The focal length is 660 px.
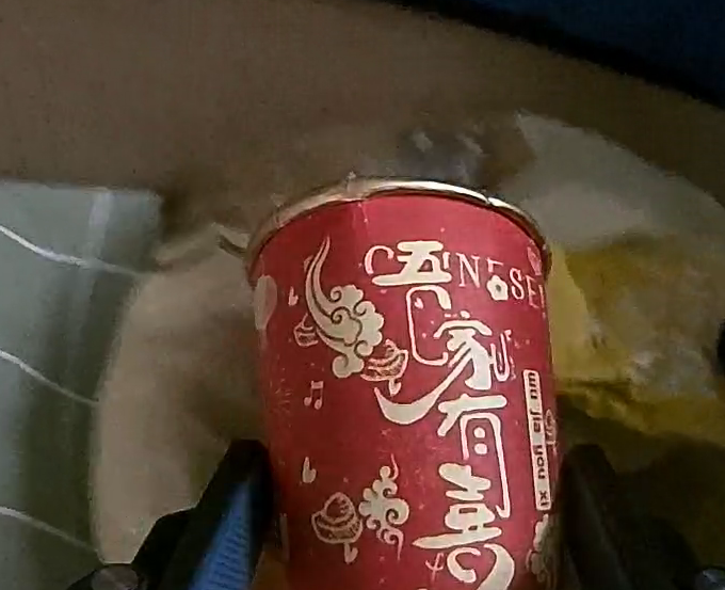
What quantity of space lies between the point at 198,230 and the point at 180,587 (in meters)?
0.12

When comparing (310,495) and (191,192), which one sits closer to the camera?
(310,495)

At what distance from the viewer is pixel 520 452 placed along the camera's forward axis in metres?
0.10

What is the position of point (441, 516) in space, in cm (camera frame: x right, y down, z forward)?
(1.1, 3.3, 9.3)

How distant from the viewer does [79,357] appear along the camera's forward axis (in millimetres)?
195

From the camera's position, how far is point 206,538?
88 millimetres

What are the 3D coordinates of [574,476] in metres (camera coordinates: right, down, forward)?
(0.035, 0.031, 0.103)

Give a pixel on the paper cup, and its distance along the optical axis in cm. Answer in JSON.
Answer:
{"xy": [407, 448], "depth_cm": 9.6}

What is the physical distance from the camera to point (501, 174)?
0.684 feet

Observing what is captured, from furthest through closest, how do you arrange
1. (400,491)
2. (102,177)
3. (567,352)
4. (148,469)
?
(102,177)
(567,352)
(148,469)
(400,491)

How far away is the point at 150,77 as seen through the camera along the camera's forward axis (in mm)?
199

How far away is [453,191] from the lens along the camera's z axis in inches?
4.39

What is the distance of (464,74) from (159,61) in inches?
4.30

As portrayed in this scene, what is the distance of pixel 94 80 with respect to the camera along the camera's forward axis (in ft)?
0.64

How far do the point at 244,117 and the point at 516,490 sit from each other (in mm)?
169

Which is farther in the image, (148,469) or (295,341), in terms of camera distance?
(148,469)

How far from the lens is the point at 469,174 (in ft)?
0.67

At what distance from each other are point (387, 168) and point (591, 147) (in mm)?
77
